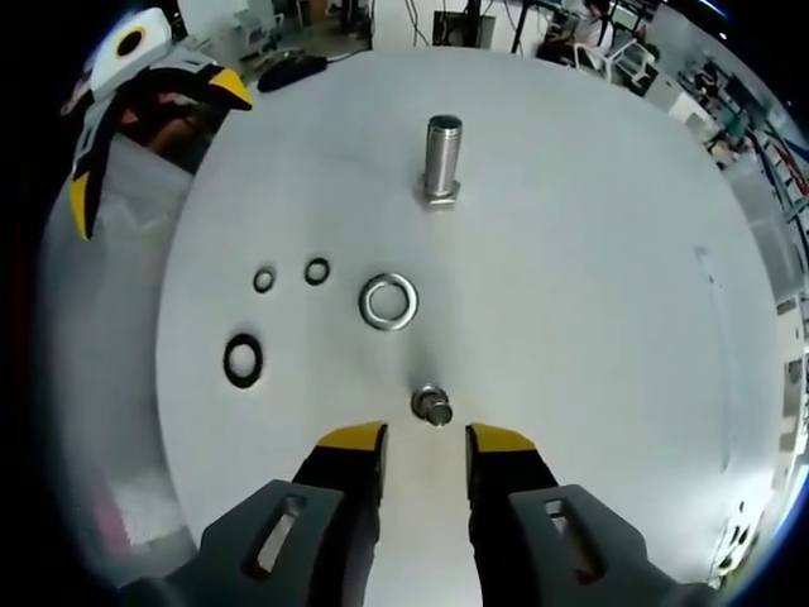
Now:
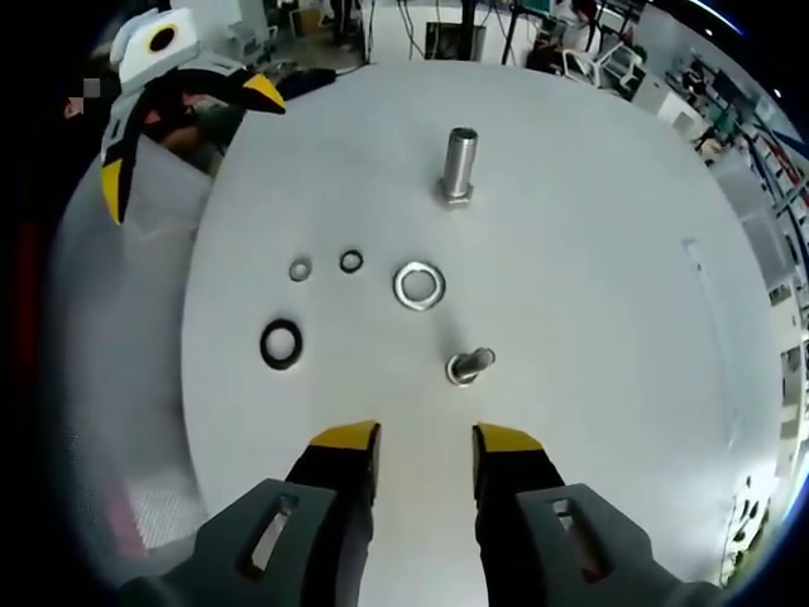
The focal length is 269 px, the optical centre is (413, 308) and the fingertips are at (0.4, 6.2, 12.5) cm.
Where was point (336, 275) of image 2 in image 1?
[301, 287]
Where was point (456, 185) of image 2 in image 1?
[439, 182]
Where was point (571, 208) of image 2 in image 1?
[574, 210]
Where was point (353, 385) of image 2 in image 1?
[313, 409]
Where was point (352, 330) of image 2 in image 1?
[313, 350]
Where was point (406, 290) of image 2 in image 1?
[374, 306]
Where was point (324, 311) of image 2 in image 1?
[286, 327]
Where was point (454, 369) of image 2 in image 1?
[419, 400]
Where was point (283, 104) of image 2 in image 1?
[252, 99]
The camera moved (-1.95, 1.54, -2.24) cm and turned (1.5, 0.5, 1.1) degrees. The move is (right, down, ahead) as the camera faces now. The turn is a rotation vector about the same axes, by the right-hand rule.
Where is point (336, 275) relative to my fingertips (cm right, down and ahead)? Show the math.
Match in image 1: (301, 287)
Lens distortion: too large to triangulate
Depth ≈ 18.4 cm
Right of the camera ≈ -5.5 cm
Down from the camera ≈ -2.3 cm
Offset = (right, down, depth) - fingertips = (-5.5, -2.3, 18.4) - (0.4, 6.2, 12.5) = (-5.9, -8.5, 5.9) cm
Between the fingers? no
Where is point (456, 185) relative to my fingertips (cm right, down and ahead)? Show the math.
Match in image 1: (439, 182)
Lens distortion: too large to triangulate
Depth ≈ 18.4 cm
Right of the camera ≈ 3.2 cm
Down from the camera ≈ -9.2 cm
Offset = (right, down, depth) - fingertips = (3.2, -9.2, 18.4) - (0.4, 6.2, 12.5) = (2.8, -15.4, 5.9) cm
Between the fingers? no
